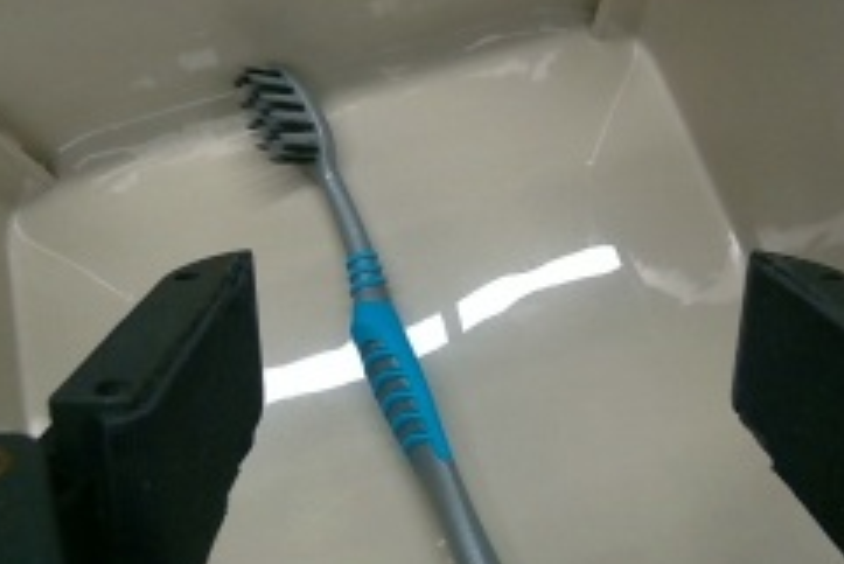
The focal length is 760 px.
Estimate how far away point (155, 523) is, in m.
0.067
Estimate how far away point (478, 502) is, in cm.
16.5
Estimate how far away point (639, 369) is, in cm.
17.3
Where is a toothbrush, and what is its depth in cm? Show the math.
Position in the image: (390, 373)
Endpoints: (368, 381), (419, 358)
Size in pixels = sqrt((419 - 368)^2 + (381 - 358)^2) = 56 px
Physical size: about 1.2 cm
Distance = focal length * physical size / size in pixels = 760 * 1.2 / 56 = 16.3 cm
